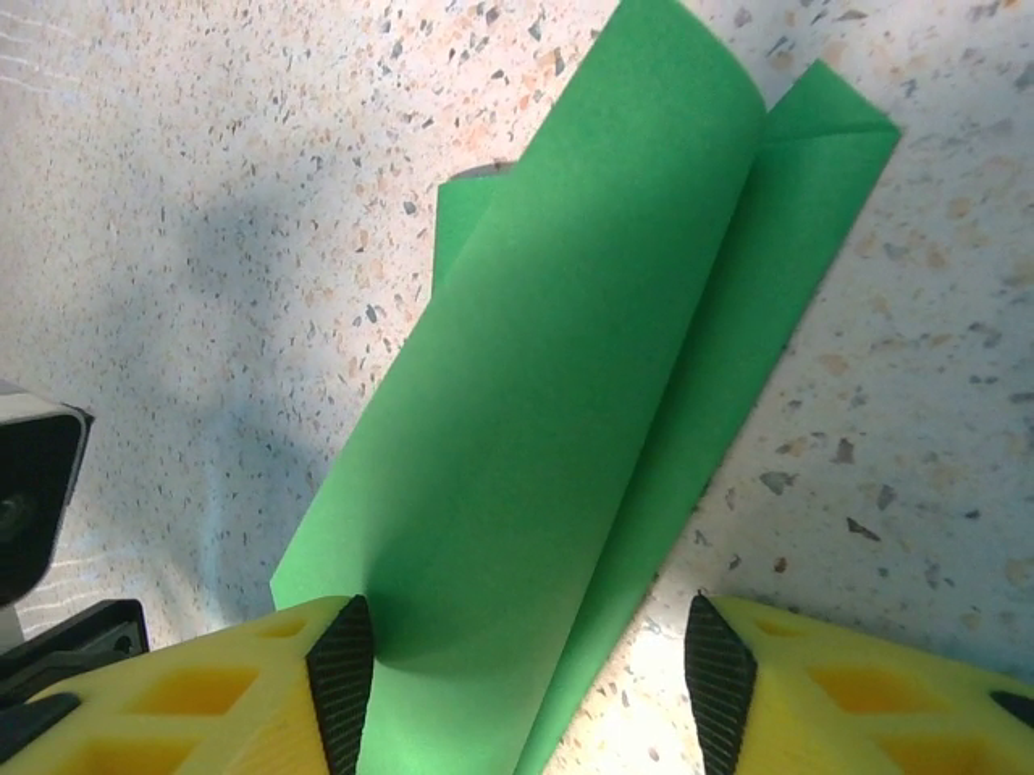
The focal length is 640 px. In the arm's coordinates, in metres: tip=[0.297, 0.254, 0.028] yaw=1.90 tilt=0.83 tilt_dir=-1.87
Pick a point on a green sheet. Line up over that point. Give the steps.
Green sheet: pixel (514, 483)
Going straight down, the gripper lands at: (536, 625)
Gap right in the image ≈ 0.001 m
Gap up in the image ≈ 0.023 m
Image right, in the arm's axes = (cos(yaw), sin(yaw)) = (cos(1.90), sin(1.90)) = (-0.323, 0.946)
Image up, in the arm's axes = (-sin(yaw), cos(yaw)) = (-0.946, -0.323)
Move = gap right × image right + gap up × image up = 0.001 × (-0.323, 0.946) + 0.023 × (-0.946, -0.323) = (-0.022, -0.006) m
Goal = tip + move = (0.297, 0.254) + (-0.022, -0.006) = (0.275, 0.248) m
Length of the move = √((-0.022)² + (-0.006)²) = 0.023 m
Lined up to begin with (within 0.02 m)? 0.023 ≥ 0.02, so no
